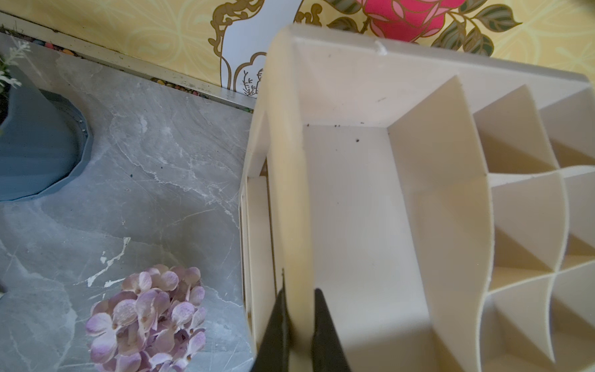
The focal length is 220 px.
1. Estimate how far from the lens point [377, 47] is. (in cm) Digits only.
10.1
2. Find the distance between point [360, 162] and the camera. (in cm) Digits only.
18.7
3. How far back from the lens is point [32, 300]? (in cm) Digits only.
24.7
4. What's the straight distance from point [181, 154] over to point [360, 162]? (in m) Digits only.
0.263
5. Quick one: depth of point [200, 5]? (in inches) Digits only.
10.1
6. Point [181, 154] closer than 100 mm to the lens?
no
